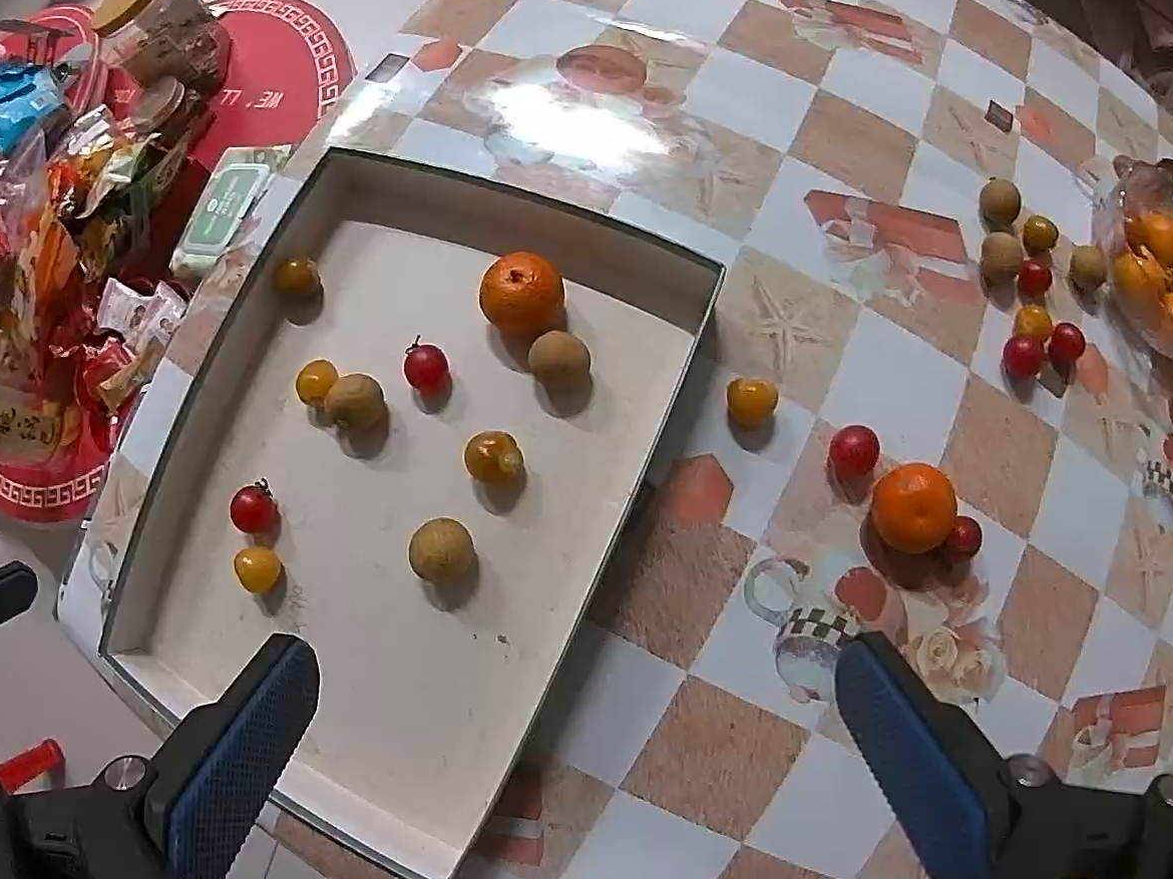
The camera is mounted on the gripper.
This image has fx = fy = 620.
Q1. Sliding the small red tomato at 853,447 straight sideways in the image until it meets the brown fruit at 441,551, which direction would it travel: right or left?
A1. left

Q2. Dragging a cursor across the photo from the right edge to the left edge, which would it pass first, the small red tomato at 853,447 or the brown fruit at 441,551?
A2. the small red tomato

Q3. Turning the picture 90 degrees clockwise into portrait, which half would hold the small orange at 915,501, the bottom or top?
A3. bottom

